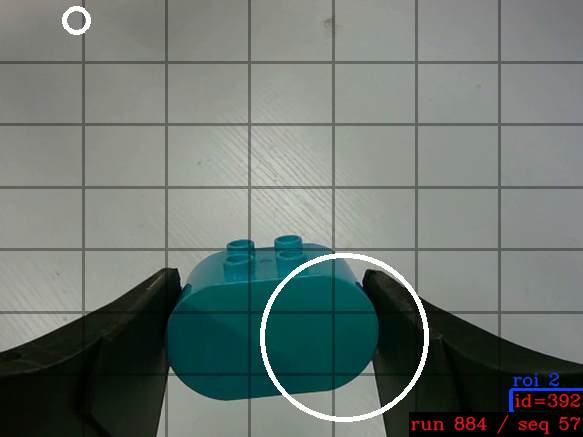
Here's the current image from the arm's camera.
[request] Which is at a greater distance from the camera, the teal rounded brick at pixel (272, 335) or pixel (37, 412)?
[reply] The teal rounded brick at pixel (272, 335)
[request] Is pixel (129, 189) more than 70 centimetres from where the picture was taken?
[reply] No
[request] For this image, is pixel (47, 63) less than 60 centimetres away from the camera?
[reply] Yes
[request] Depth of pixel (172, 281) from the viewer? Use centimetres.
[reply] 13.7 centimetres
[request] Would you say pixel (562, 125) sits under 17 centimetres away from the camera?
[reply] No
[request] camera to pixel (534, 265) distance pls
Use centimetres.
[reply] 31.9 centimetres
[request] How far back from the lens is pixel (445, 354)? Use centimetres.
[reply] 7.9 centimetres
